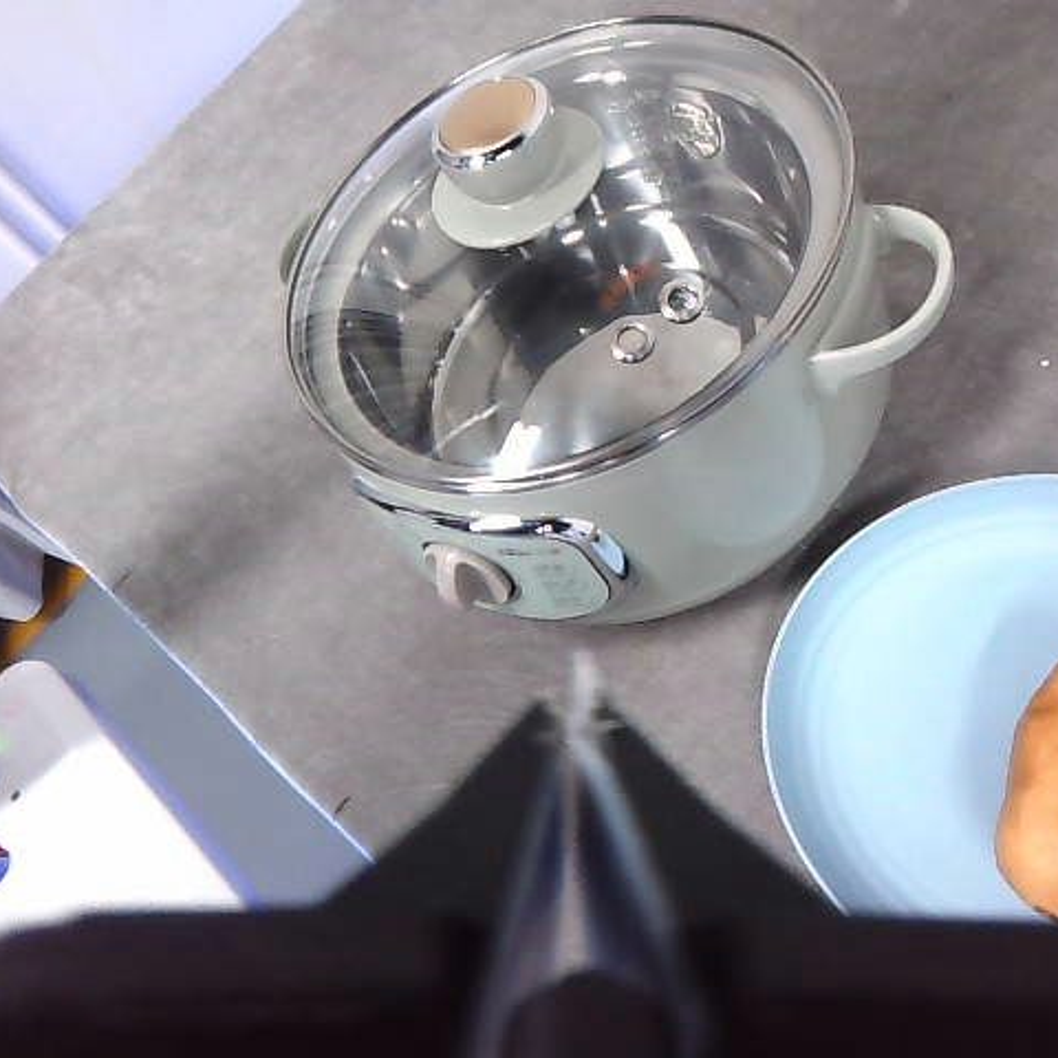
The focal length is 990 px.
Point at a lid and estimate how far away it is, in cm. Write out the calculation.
Pixel: (571, 199)
Opposite edges: (323, 421), (823, 79)
Span in the image = √((823 - 323)² + (421 - 79)²) = 606 px
Actual span ≈ 22.8 cm
Depth = focal length · actual span / span in the image = 990 · 22.8 / 606 = 37.2 cm
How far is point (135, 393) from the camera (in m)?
0.657
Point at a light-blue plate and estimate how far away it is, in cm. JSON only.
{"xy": [920, 640], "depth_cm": 40.1}
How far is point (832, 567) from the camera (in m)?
0.407
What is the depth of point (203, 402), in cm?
63.0
